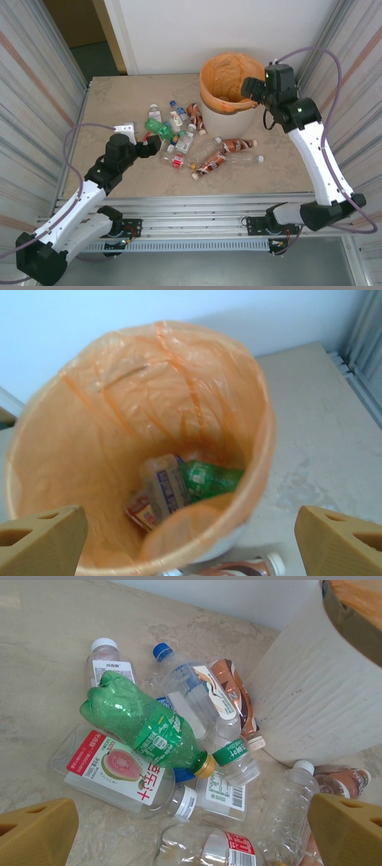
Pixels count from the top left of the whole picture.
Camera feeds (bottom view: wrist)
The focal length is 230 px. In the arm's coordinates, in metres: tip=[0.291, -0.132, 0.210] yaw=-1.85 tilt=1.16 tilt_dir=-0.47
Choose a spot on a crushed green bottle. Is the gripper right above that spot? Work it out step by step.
Crushed green bottle: at (146, 729)
Spot straight below the gripper: (114, 862)
Gap right in the picture ≈ -0.004 m
Gap up in the picture ≈ 0.105 m
Picture right, in the arm's axes = (cos(yaw), sin(yaw)) = (cos(-1.85), sin(-1.85)) = (-0.276, -0.961)
Picture up, in the arm's axes = (-sin(yaw), cos(yaw)) = (0.961, -0.276)
Move = gap right · picture right + gap up · picture up = -0.004 · (-0.276, -0.961) + 0.105 · (0.961, -0.276) = (0.102, -0.025) m
Goal = tip + move = (0.291, -0.132) + (0.102, -0.025) = (0.393, -0.157) m
Length of the move = √(0.102² + (-0.025)²) = 0.105 m
Lined up (within 0.02 m)? 0.105 ≥ 0.02, so no
